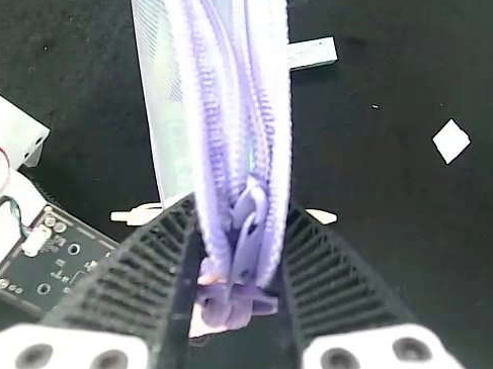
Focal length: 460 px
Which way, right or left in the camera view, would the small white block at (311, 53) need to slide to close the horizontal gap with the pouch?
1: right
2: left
2
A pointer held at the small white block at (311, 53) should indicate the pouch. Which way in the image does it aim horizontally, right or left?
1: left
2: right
1
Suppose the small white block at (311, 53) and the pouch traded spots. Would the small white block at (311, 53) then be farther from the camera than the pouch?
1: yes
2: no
2
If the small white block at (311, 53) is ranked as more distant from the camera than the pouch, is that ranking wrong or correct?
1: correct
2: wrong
1
